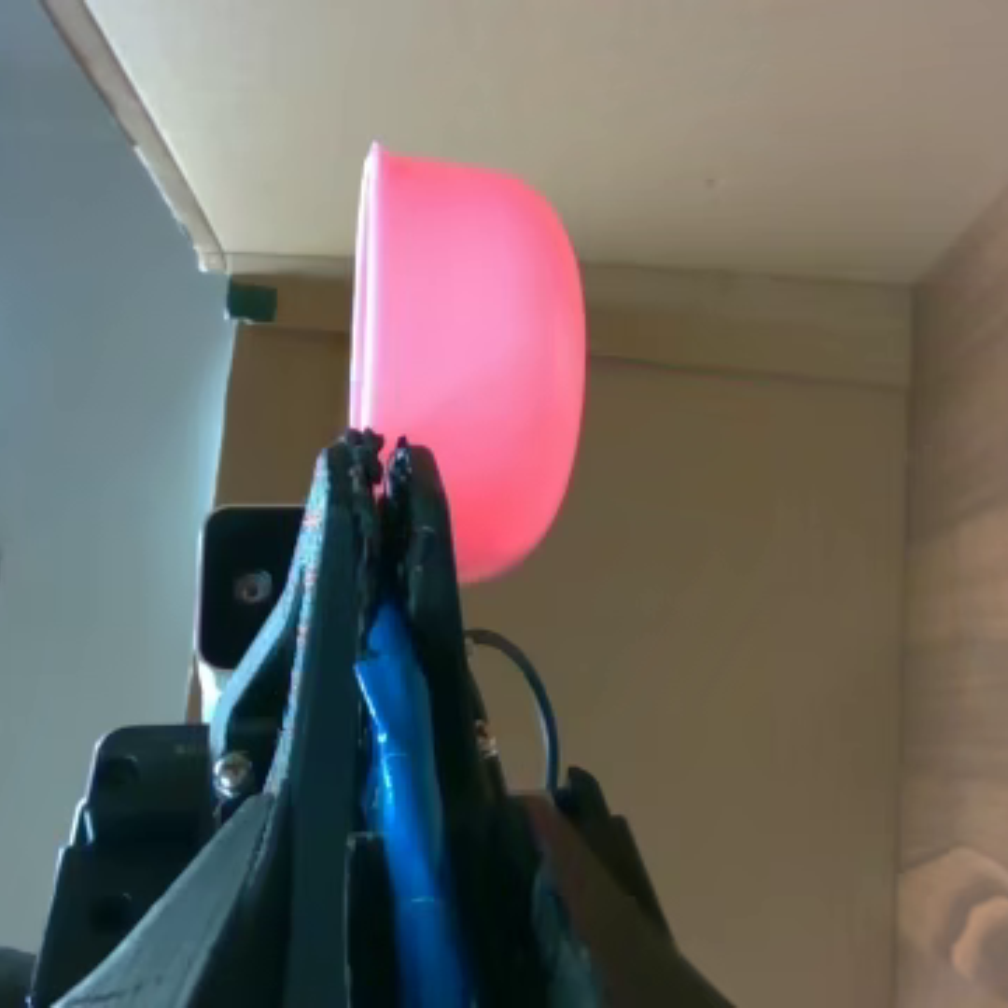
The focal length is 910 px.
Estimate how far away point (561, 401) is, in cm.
13.2
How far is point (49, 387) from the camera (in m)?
2.634
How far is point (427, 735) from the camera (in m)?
0.091
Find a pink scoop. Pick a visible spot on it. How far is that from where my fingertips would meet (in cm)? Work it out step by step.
Where the fingertips would meet: at (400, 835), depth ≈ 9.5 cm
Pink scoop: at (471, 312), depth ≈ 12.9 cm
Forward = object depth − fingertip depth = 12.9 − 9.5 = 3.4 cm
Right of the fingertips ≈ 1.0 cm
Down from the fingertips ≈ -6.2 cm
Straight-line distance = √(forward² + right² + down²) = √(3.4² + 1.0² + (-6.2)²) = 7.1 cm
